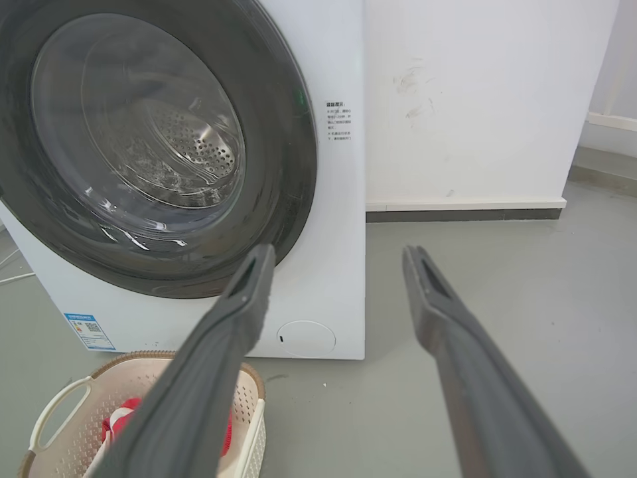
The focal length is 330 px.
Give the pixel coordinates of the basket.

(72, 434)

